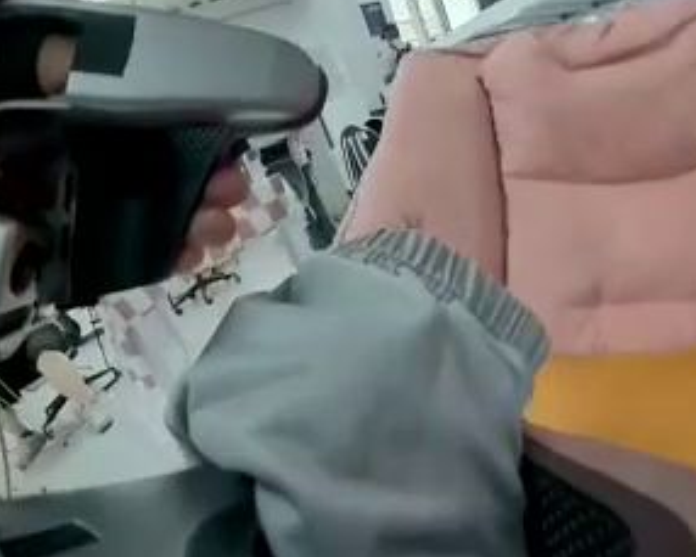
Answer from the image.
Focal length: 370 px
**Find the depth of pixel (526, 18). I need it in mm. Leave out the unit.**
899

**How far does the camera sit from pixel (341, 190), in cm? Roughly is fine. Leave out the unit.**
447

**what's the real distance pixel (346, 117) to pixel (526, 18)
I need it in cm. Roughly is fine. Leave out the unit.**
384

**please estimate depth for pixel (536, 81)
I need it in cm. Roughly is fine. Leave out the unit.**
35

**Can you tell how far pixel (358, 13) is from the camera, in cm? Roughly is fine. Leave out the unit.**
431

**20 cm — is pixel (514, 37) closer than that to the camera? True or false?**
false

